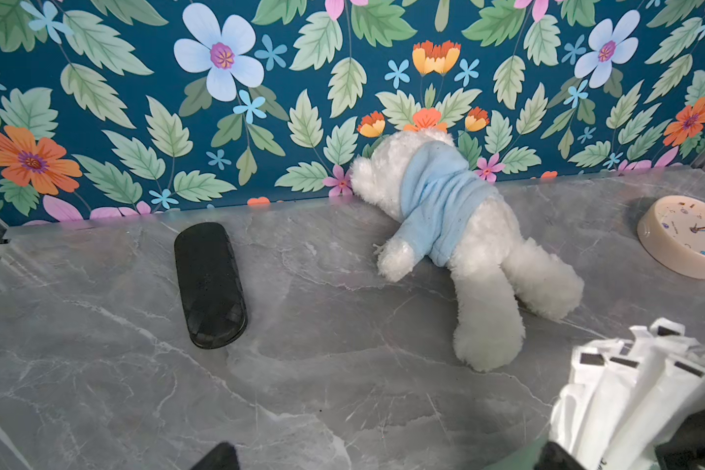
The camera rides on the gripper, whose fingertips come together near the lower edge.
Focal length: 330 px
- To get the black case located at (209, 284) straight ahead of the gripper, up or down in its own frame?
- Down.
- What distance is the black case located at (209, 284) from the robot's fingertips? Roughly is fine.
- 34 centimeters.
